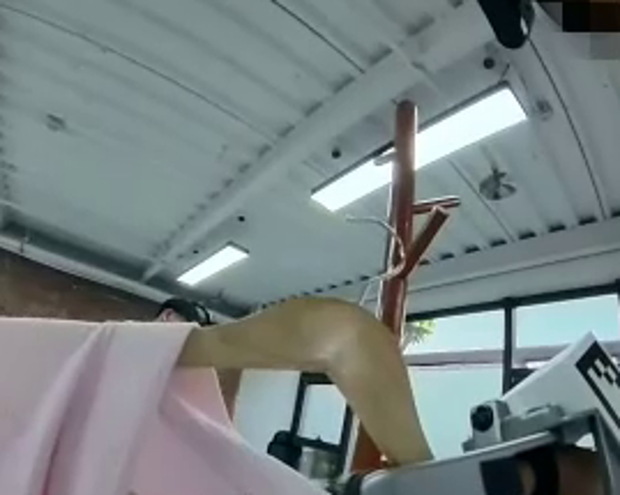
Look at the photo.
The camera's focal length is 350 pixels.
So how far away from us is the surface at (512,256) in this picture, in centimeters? 295.4 cm
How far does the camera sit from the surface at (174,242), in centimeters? 360.7 cm
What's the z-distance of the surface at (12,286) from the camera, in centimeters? 340.0 cm
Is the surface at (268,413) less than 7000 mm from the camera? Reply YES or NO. YES
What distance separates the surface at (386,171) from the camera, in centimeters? 192.8 cm
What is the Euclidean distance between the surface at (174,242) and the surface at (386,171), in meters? 2.515 m
